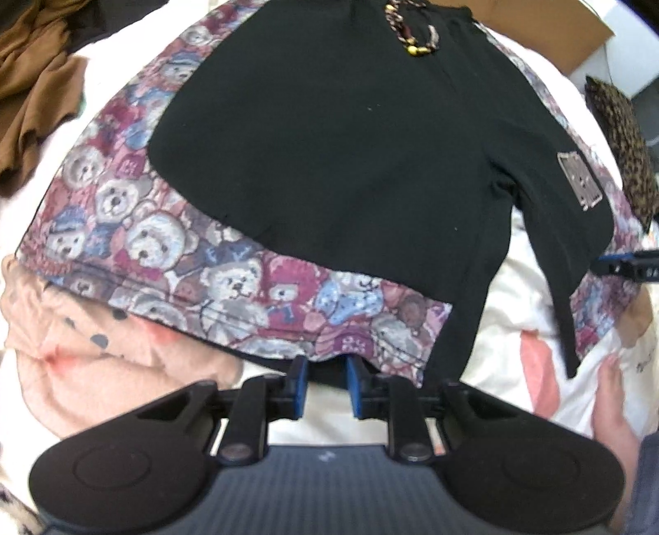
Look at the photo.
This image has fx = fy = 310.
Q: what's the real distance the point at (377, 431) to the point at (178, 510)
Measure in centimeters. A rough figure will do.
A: 16
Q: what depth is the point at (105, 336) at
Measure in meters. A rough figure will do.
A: 0.14
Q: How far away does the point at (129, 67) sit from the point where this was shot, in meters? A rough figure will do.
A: 0.19
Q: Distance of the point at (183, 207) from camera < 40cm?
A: Yes
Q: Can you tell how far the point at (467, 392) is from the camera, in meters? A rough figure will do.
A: 0.08
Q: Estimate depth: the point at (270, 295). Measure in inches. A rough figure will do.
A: 7
